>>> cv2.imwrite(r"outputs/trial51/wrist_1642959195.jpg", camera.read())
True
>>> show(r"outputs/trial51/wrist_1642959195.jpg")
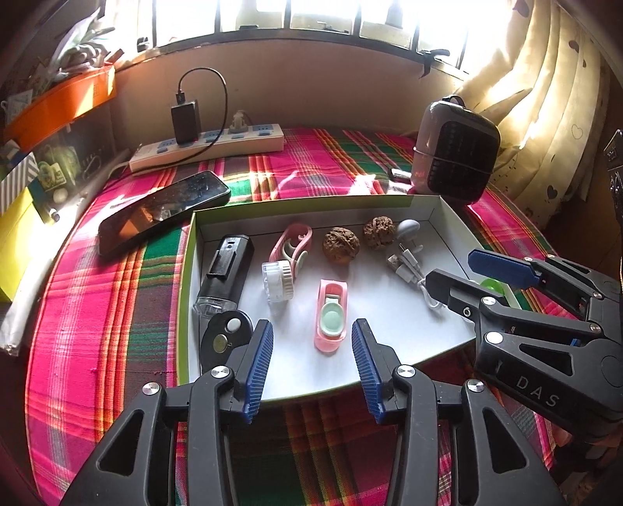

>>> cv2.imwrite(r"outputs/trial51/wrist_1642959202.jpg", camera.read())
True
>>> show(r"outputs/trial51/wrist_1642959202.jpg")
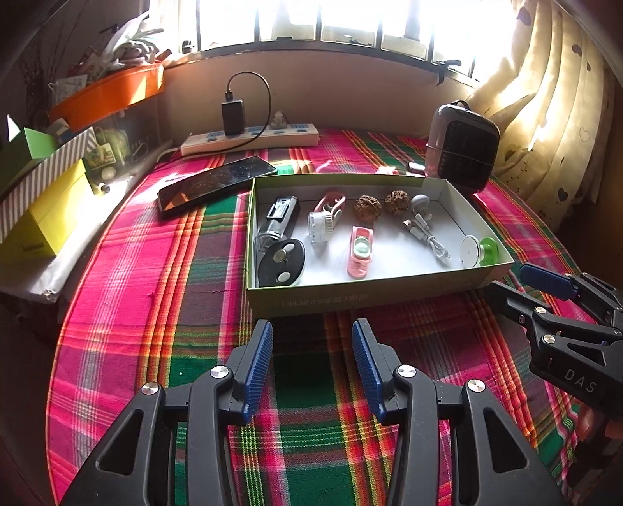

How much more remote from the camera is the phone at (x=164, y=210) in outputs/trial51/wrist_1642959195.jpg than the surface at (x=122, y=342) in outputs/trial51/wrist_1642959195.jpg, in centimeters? 8.1 centimeters
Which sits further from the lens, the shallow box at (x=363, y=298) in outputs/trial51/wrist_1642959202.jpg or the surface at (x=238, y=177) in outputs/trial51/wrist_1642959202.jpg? The surface at (x=238, y=177) in outputs/trial51/wrist_1642959202.jpg
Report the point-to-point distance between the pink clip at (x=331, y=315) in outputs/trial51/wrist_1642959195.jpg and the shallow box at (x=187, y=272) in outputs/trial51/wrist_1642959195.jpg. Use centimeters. 9.6 centimeters
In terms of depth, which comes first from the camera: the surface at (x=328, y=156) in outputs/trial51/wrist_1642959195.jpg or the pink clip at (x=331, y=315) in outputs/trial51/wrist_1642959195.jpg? The pink clip at (x=331, y=315) in outputs/trial51/wrist_1642959195.jpg
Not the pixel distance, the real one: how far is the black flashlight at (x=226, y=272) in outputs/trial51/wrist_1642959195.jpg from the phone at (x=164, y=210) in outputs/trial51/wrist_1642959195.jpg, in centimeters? 13.1 centimeters
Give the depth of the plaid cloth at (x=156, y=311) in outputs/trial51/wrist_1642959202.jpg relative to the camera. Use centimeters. 16.4 centimeters
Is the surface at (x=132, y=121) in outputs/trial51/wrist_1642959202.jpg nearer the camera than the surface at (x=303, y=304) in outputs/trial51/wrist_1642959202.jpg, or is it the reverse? The surface at (x=303, y=304) in outputs/trial51/wrist_1642959202.jpg
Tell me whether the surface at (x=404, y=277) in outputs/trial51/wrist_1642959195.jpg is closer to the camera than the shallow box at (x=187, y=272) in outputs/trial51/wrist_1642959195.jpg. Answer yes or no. No
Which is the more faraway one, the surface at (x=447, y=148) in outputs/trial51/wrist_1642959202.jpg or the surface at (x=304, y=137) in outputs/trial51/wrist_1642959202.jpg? The surface at (x=304, y=137) in outputs/trial51/wrist_1642959202.jpg
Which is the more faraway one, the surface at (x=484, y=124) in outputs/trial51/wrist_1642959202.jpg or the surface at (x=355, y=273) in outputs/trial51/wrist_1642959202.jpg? The surface at (x=484, y=124) in outputs/trial51/wrist_1642959202.jpg
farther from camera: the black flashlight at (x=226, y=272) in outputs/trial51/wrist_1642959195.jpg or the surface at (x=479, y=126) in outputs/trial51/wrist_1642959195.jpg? The surface at (x=479, y=126) in outputs/trial51/wrist_1642959195.jpg
